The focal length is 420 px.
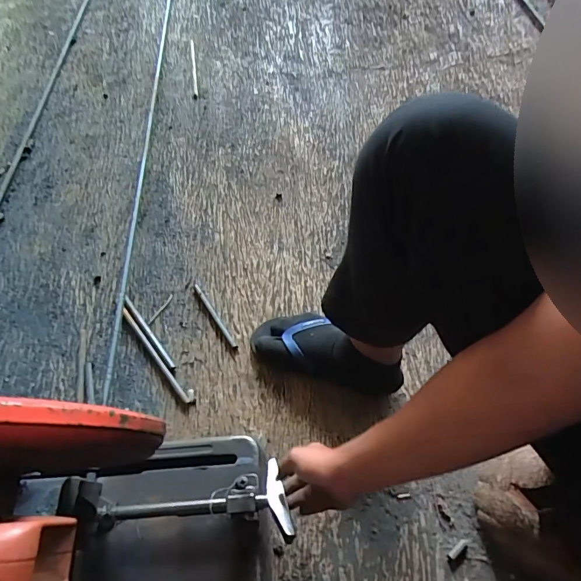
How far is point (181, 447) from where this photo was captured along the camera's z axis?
60.8 cm

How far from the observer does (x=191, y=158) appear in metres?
0.966

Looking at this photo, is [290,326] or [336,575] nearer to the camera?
[336,575]

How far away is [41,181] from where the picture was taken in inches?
37.94

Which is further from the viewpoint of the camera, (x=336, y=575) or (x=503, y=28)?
(x=503, y=28)

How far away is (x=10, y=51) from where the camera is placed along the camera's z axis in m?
1.212

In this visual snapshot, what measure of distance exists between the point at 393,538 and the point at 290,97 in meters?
0.972

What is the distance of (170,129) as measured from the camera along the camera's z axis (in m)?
1.019

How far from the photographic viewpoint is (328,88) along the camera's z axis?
105.2 centimetres

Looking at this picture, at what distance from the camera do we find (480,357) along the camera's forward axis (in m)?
0.350

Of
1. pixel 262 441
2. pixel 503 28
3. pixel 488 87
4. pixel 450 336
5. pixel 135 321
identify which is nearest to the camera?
pixel 450 336

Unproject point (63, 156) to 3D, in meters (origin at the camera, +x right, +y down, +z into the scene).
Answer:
(-0.540, -0.318, 0.992)

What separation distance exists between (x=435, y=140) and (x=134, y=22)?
1.301 meters

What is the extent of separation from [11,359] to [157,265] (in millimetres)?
307

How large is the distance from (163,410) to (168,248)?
1.076ft

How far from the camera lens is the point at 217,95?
105.9 centimetres

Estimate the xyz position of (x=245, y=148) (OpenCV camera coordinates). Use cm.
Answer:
(-10.4, -33.2, 97.5)

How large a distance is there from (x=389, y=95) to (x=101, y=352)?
892 millimetres

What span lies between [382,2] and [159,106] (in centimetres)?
72.4

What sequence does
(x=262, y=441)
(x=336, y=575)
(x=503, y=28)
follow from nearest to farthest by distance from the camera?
1. (x=336, y=575)
2. (x=262, y=441)
3. (x=503, y=28)

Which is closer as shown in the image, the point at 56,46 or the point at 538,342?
the point at 538,342

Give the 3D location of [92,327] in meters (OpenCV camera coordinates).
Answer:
(-0.369, 0.069, 0.778)

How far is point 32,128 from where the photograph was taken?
1038 millimetres
